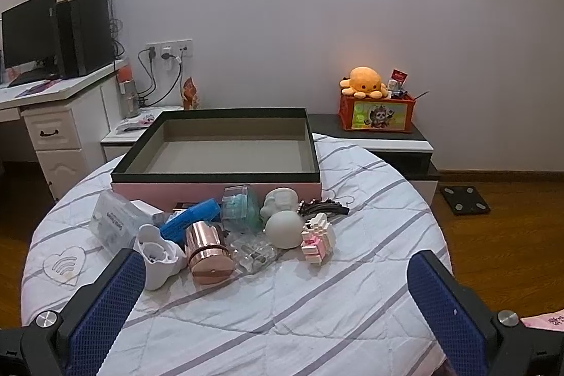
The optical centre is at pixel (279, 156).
Determine the 3D coordinates of the teal jar in the camera frame, defined as x right, y down, z forward, and express them in centimetres. (-3.7, 5.2, 34.4)
Report x, y, z in centimetres for the pink brick toy, relative to the camera, with axes x right, y down, z forward. (4.5, 7.8, 32.2)
Where would the white ball be in the camera's coordinate system (x right, y down, z forward)? Give x, y, z in centimetres. (1.3, 7.4, 34.1)
Measured from the camera, what are the coordinates of the white cup along x right, y down, z forward? Please use centimetres. (-12.3, 10.1, 30.9)
